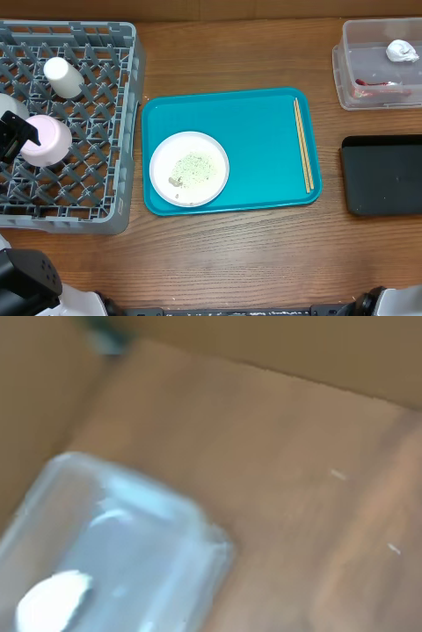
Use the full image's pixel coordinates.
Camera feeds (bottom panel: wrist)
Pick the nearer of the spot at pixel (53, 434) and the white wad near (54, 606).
The white wad near (54, 606)
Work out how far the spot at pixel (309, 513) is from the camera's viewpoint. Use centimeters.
57.1 cm
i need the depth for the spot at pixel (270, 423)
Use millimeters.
628 mm
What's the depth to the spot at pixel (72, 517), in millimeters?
611 mm
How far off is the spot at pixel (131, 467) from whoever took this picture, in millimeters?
659 mm
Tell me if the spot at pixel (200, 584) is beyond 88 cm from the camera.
Nope
